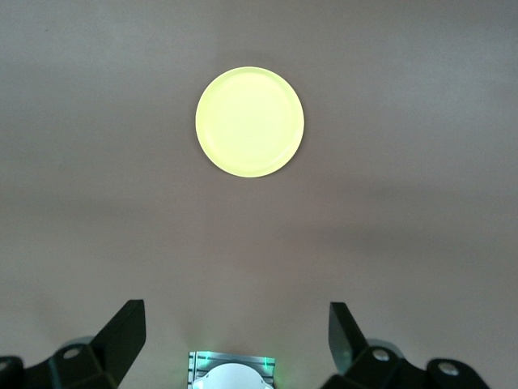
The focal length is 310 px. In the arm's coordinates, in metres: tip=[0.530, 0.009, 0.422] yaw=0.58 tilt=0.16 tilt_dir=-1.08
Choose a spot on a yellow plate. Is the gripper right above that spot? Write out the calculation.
Yellow plate: pixel (248, 113)
Going straight down, the gripper lands at: (255, 166)
Offset right in the picture ≈ -0.011 m
Offset up in the picture ≈ 0.094 m
Picture right, in the arm's axes = (cos(yaw), sin(yaw)) = (cos(0.58), sin(0.58)) = (0.836, 0.548)
Picture up, in the arm's axes = (-sin(yaw), cos(yaw)) = (-0.548, 0.836)
Move = offset right × picture right + offset up × picture up = -0.011 × (0.836, 0.548) + 0.094 × (-0.548, 0.836) = (-0.061, 0.073) m
Target = tip + move = (0.530, 0.009) + (-0.061, 0.073) = (0.469, 0.082) m
Distance to move = √((-0.061)² + 0.073²) = 0.095 m
Lined up (within 0.02 m)? 0.095 ≥ 0.02, so no
